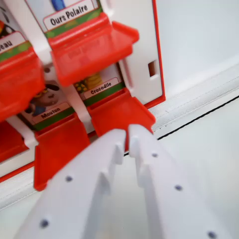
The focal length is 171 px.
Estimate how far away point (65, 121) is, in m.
0.099
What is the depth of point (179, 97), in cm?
11.6
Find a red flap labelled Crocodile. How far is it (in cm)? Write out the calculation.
Location: (120, 113)
Edges: (89, 113), (147, 109)
Size in the image = sqrt((147 - 89)**2 + (113 - 109)**2) = 58 px
Physical size ~ 3.2 cm
Distance from the camera = focal length * physical size / size in the image = 171 * 3.2 / 58 = 9.4 cm
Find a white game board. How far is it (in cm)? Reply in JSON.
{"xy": [140, 50], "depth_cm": 8.2}
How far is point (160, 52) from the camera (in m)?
0.086
